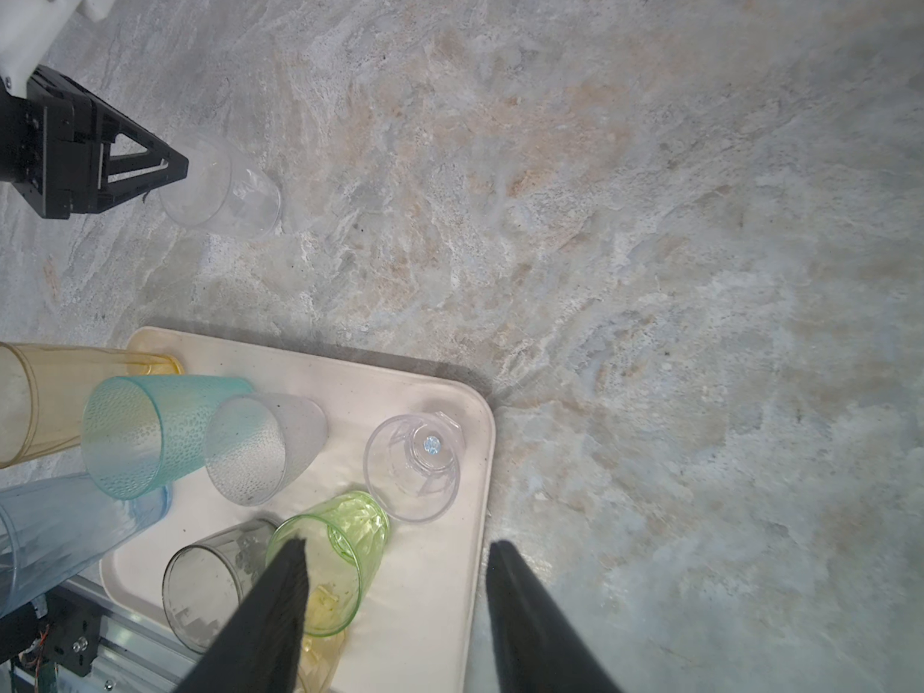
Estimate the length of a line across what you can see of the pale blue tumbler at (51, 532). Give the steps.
True size ≈ 7.8 cm
Edges: (23, 484), (75, 574)
Apparent size = √((75 − 23)² + (574 − 484)²) = 104 px
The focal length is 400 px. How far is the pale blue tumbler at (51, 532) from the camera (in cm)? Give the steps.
Depth = focal length × true size ÷ apparent size = 400 × 7.8 ÷ 104 = 30.0 cm
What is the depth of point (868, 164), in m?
0.249
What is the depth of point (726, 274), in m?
0.271
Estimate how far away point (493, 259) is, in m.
0.321
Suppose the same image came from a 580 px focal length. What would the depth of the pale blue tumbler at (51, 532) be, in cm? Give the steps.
Depth = focal length × true size ÷ apparent size = 580 × 7.8 ÷ 104 = 43.5 cm
